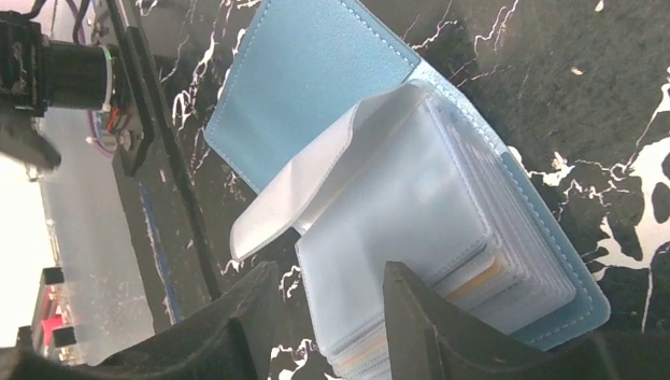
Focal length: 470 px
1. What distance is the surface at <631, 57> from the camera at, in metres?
approximately 0.124m
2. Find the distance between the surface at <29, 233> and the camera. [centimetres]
approximately 97.9cm
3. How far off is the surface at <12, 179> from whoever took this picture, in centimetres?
approximately 84.9cm
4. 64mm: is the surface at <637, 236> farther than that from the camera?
yes
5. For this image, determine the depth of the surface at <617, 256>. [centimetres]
approximately 12.7cm
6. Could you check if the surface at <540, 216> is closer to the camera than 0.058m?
no
